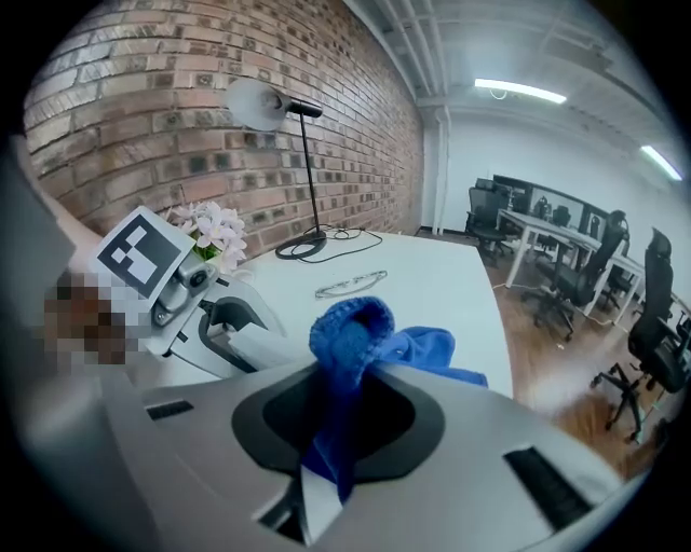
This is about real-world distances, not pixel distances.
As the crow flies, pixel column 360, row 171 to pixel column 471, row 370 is 102.6cm.
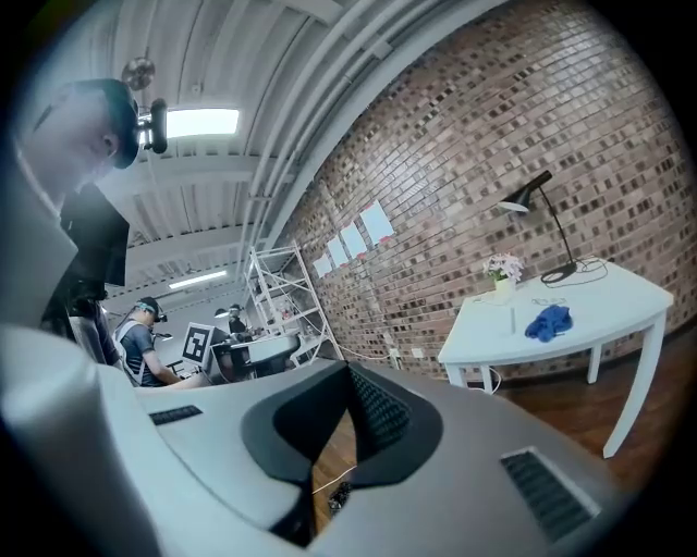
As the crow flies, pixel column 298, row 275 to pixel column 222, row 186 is 166.2cm.
